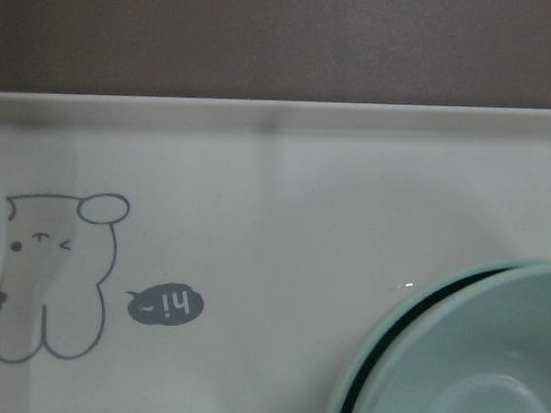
farther from camera: pixel x=164, y=394 or pixel x=484, y=290? Reply in plain English. -> Pixel x=164, y=394, by depth.
What's the depth to pixel x=10, y=166 (millimeters)? Reply in plain English. -> Approximately 207 mm.
In this picture, how far from the camera is pixel x=139, y=186 (millimeters)? Reply in plain English. -> Looks like 212 mm.
Please tell me the depth of pixel x=410, y=238 as seen from the camera. (Unit: millimeters) Reply in plain English. -> 221 mm or so.
what is distance between pixel x=58, y=179 and pixel x=139, y=186
(Unit: millimeters) Reply in plain English. -> Straight line: 31 mm.
How far into the scene is pixel x=58, y=179, counting from the camera (millimeters)? Reply in plain English. -> About 208 mm.
What is the distance between the camera and pixel x=471, y=369 (millimeters)? Reply in plain English. -> Roughly 188 mm.
I want to know how far pixel x=471, y=369 is from pixel x=410, y=238. (Unit: millimeters) Reply in plain English. -> My estimate is 58 mm.
